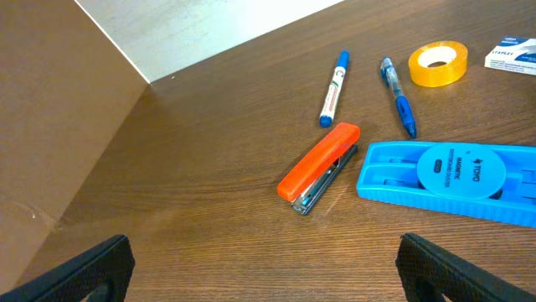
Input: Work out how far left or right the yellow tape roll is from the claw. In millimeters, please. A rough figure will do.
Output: right by 194 millimetres
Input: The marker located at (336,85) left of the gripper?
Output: no
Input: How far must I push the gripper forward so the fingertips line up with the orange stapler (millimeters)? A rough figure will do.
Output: about 134 millimetres
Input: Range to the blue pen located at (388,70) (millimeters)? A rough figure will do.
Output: about 326 millimetres
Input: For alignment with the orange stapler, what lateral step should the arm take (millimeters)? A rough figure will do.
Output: right by 32 millimetres
